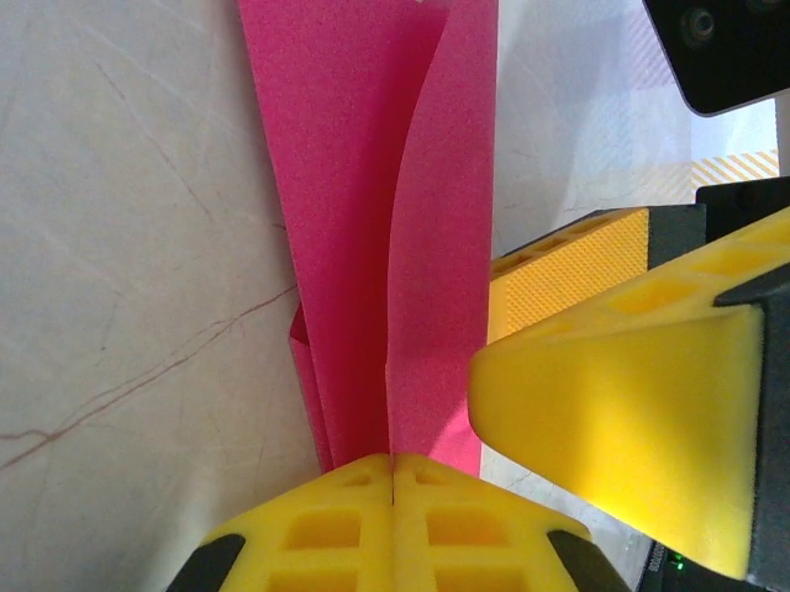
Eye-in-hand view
Operator: State the distance between the gripper fingertips and the pink paper at x=352, y=107. In cm, please.
Robot: About 7.0cm.
